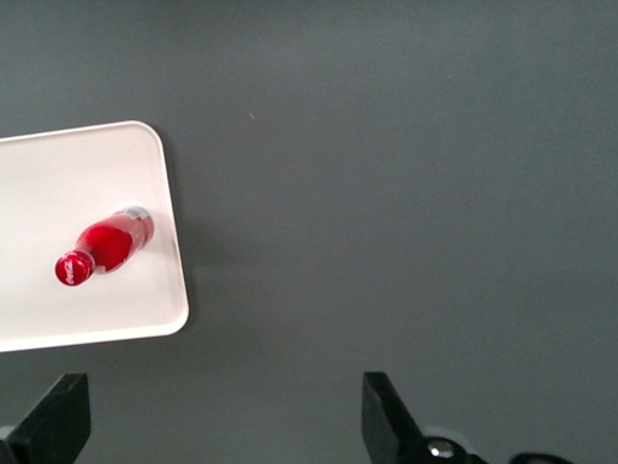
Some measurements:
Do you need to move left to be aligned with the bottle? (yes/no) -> Yes
